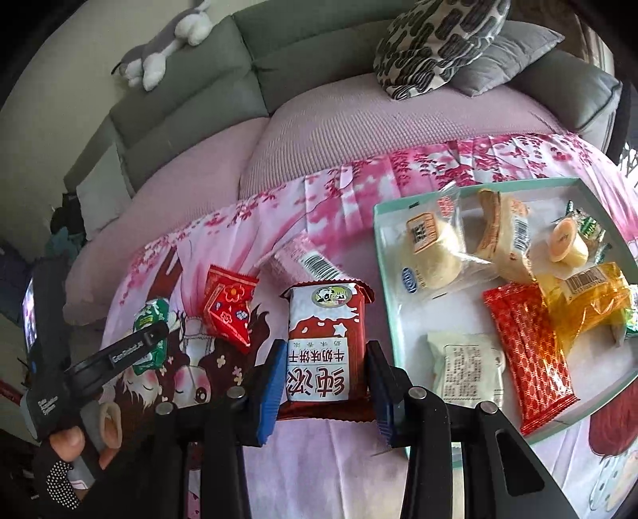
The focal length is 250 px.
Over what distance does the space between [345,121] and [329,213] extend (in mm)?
249

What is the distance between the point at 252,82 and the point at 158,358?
0.95 meters

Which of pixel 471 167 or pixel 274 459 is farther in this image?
pixel 471 167

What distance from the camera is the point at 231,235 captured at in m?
0.33

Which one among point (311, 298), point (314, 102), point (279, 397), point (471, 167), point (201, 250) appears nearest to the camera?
point (279, 397)

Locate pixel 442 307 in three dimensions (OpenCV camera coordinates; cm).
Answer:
(9.8, 2.1, 18.7)

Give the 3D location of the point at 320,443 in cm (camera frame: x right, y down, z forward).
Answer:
(-0.3, 12.9, 16.6)

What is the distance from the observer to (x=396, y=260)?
0.19m

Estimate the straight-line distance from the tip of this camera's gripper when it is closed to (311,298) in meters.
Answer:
0.03

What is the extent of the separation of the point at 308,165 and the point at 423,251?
29.1 cm

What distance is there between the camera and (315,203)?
0.31m

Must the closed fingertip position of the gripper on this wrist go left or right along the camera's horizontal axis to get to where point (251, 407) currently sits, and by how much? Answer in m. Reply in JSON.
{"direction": "left", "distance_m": 0.025}

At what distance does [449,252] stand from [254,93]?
0.92m

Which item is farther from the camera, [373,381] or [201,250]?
[201,250]

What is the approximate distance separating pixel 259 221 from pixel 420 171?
0.23m

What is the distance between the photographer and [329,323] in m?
0.11

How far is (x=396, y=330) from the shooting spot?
177 millimetres

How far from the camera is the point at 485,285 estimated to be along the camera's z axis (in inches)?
7.08

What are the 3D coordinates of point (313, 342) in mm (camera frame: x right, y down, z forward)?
(-5, 28, 110)

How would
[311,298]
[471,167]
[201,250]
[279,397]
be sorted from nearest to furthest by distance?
[279,397] < [311,298] < [471,167] < [201,250]

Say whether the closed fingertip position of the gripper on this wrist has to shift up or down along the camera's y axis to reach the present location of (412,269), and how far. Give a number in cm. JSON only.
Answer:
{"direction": "up", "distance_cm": 4.6}

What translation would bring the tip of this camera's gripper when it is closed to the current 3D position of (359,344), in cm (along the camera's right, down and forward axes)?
(1.5, -0.8, -2.2)

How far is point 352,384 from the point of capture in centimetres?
10.0

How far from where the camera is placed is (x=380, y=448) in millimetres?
150

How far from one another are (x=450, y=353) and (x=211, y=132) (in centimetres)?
100.9

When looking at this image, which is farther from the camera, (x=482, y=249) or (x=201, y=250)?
(x=201, y=250)

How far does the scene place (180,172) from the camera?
0.63 metres
